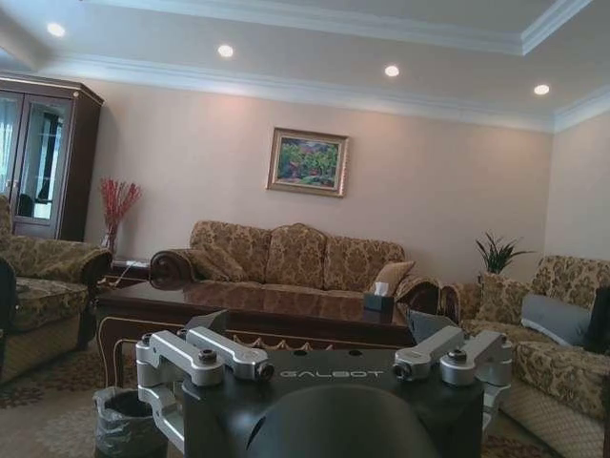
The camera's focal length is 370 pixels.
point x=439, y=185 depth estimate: 386.6 centimetres
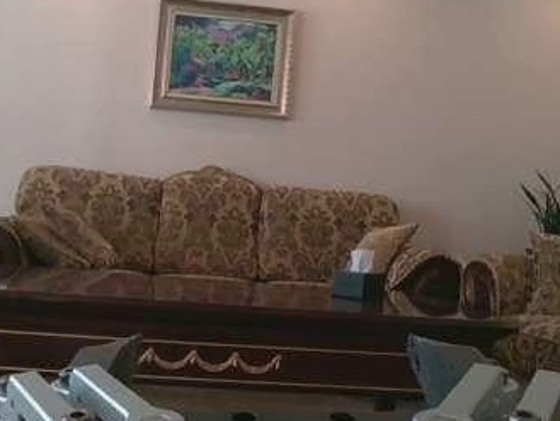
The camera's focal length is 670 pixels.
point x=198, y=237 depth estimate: 346.8 centimetres
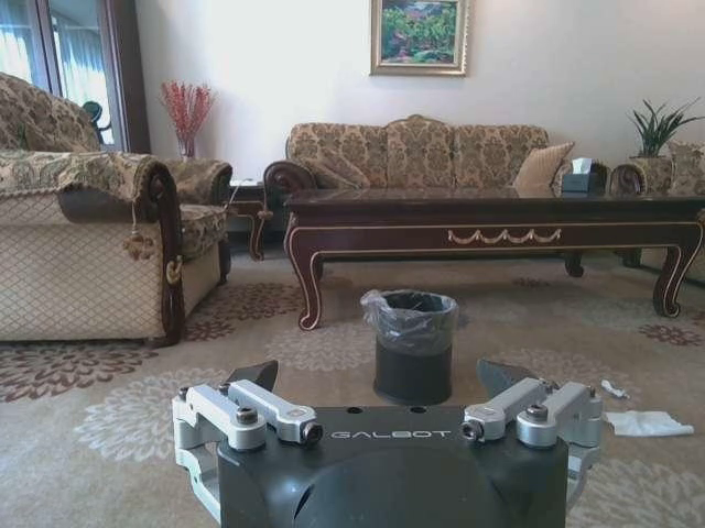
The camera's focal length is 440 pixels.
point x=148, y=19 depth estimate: 328.3 centimetres
